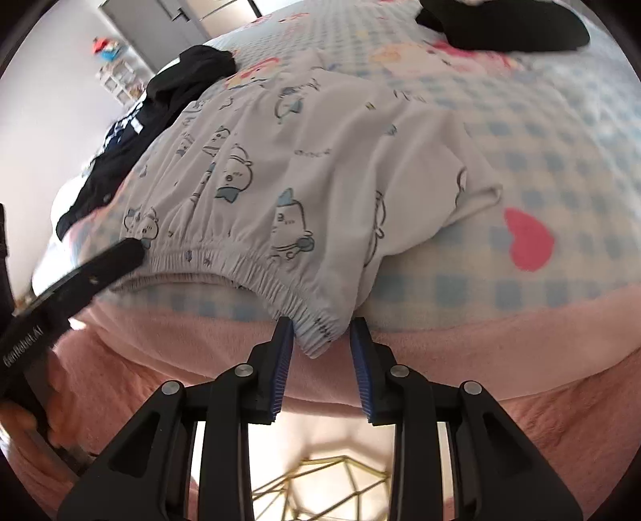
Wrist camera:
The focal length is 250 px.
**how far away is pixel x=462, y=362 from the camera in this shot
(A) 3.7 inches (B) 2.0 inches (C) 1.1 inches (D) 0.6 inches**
A

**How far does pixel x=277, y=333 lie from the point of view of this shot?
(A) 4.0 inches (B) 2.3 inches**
A

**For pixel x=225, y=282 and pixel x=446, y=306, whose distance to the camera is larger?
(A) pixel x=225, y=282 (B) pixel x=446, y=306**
A

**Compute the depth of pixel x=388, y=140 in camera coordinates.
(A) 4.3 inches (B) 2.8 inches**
A

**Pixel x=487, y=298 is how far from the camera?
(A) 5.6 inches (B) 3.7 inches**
B

